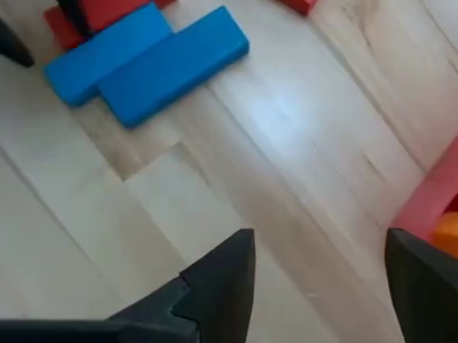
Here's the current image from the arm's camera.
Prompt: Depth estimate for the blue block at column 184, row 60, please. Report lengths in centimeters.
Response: 22.1 cm.

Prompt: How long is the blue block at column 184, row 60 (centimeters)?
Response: 8.9 cm.

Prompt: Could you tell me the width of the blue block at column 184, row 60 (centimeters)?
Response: 3.2 cm.

